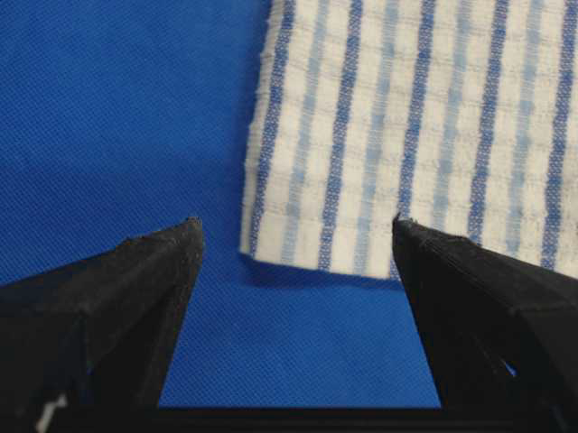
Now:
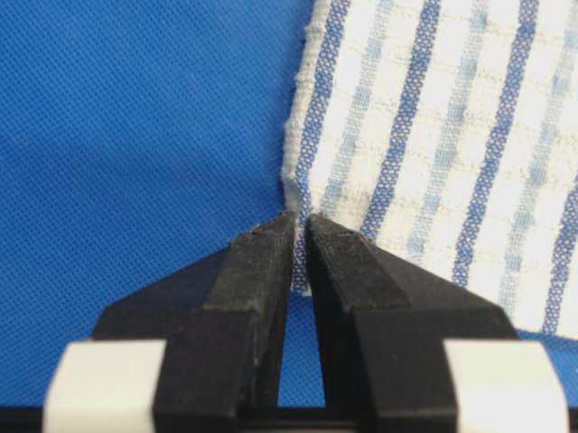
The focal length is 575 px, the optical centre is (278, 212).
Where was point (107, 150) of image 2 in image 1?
[104, 157]
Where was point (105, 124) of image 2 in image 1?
[102, 138]
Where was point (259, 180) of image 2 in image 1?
[221, 176]
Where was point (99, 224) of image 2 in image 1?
[98, 215]
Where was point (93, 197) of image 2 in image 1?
[93, 194]
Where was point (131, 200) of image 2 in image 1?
[123, 195]
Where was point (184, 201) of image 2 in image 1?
[164, 194]
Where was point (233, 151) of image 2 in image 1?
[200, 154]
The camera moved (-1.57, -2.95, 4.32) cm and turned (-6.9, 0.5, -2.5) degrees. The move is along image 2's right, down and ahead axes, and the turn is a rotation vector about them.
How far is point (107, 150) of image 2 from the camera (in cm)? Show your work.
Match in image 1: (104, 157)
Lens distortion: small
Without the rotation = (104, 157) rotated by (6.9, -0.5, 2.5) degrees = (99, 78)
Shift in y = 78 − 150 = -72 px
Pixels from centre = 78 − 212 = -134 px
Depth = (focal length × move down − pixels from centre × move ahead) ÷ shift = (575 × (-2.95) − (-134) × 4.32) ÷ (-72) = (-1696.25 − (-578.88)) ÷ (-72) = -1117.37 ÷ (-72) = 15.5 cm
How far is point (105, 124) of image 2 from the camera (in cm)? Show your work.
Match in image 1: (102, 138)
Lens distortion: small
Without the rotation = (102, 138) rotated by (6.9, -0.5, 2.5) degrees = (97, 58)
Shift in y = 58 − 124 = -66 px
Pixels from centre = 58 − 212 = -154 px
Depth = (focal length × move down − pixels from centre × move ahead) ÷ shift = (575 × (-2.95) − (-154) × 4.32) ÷ (-66) = (-1696.25 − (-665.28)) ÷ (-66) = -1030.97 ÷ (-66) = 15.6 cm
